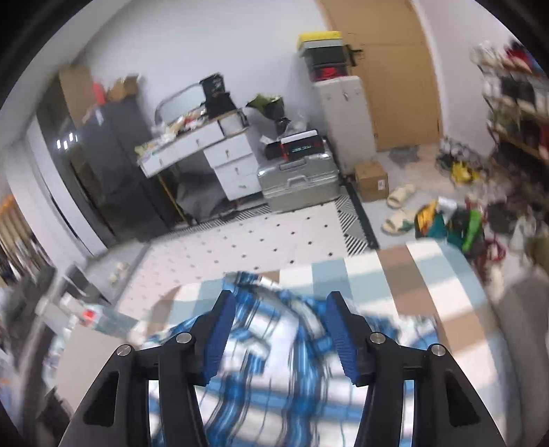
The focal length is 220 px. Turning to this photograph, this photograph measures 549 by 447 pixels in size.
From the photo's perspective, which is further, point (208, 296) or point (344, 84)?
point (344, 84)

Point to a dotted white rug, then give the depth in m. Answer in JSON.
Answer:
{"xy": [258, 238], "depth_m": 1.212}

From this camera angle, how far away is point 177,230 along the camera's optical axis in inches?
67.48

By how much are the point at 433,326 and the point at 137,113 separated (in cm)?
213.8

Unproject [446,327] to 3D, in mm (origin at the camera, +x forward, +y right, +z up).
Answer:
(186, 220, -129)

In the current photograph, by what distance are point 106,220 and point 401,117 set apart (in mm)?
2764

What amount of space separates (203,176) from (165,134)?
53.0cm

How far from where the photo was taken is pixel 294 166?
104.5 centimetres

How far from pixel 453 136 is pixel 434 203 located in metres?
1.225

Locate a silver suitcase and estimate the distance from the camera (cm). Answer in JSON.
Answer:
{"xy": [300, 186], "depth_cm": 109.6}

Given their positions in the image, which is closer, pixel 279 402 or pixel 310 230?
pixel 279 402

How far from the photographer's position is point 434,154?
4.140 ft

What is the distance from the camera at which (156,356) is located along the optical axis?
6.2 centimetres

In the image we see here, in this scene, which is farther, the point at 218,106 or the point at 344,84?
the point at 218,106

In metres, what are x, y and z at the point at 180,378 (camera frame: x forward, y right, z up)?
(0.050, -0.031, -0.048)

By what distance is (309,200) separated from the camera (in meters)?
1.191

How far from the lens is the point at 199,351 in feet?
0.215

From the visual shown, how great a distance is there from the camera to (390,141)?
4.549 feet

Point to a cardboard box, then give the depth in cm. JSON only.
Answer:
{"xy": [371, 181], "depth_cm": 103.2}

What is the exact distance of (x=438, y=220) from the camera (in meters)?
0.508

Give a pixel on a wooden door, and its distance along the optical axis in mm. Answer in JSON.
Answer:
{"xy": [391, 67], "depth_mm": 1070}
